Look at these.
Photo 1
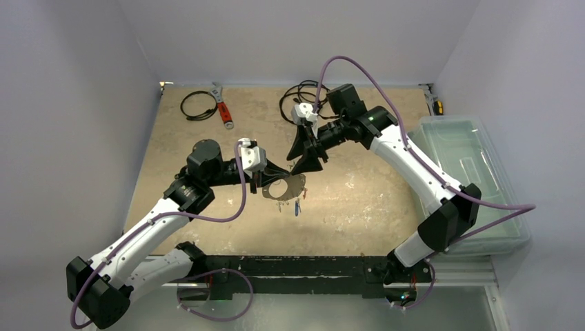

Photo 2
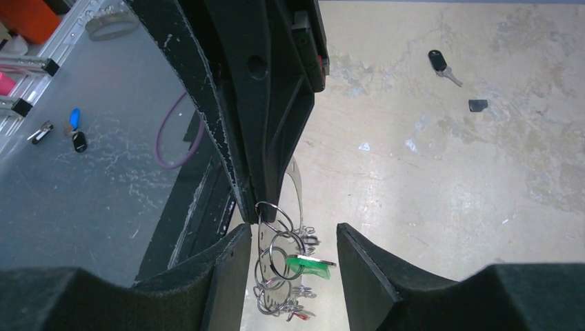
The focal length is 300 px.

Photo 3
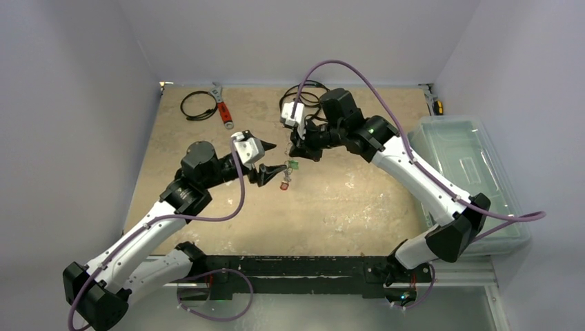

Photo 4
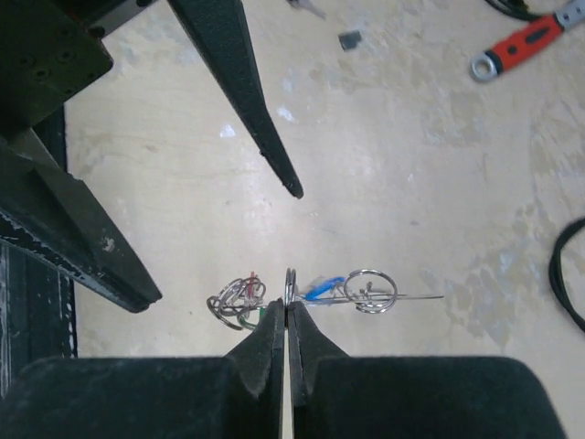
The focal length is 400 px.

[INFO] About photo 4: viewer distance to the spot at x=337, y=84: 0.475 m
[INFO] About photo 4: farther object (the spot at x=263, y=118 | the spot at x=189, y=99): The spot at x=189, y=99
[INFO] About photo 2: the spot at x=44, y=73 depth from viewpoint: 0.649 m
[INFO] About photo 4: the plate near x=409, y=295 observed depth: 0.423 m
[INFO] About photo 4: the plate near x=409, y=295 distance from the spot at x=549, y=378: 0.169 m
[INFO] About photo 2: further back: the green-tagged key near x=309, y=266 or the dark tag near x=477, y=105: The dark tag
